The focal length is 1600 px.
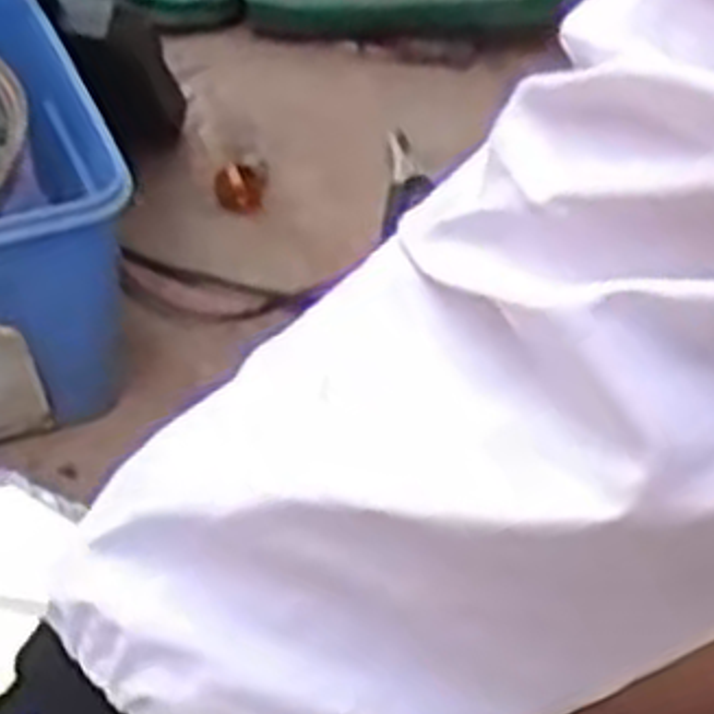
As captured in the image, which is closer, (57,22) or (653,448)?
(653,448)

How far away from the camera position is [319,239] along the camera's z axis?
34.93 inches

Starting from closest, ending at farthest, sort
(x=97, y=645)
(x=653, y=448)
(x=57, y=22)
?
(x=653, y=448) → (x=97, y=645) → (x=57, y=22)

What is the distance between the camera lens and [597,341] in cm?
26.8

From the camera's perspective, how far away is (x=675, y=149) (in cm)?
26.5

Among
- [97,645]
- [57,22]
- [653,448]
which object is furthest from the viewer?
[57,22]

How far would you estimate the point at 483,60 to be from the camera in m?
0.96

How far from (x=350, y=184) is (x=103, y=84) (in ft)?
0.54

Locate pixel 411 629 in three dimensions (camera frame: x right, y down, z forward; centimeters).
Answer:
(1.1, 5.2, 30.6)

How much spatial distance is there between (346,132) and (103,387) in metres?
0.24

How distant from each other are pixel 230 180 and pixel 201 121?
1.59 inches

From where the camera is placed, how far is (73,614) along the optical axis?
1.059ft

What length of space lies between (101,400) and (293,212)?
7.04 inches

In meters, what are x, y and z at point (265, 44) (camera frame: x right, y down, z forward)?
(-0.053, -0.177, 0.928)

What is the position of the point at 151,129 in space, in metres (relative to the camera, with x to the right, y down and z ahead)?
(-0.107, -0.118, 0.841)

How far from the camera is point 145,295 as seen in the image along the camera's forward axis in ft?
2.56

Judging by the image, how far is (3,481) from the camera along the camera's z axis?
0.64 meters

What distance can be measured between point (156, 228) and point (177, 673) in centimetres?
54.2

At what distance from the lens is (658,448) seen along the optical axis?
264mm

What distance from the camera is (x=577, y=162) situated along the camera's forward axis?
0.914ft

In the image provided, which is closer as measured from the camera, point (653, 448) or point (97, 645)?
point (653, 448)
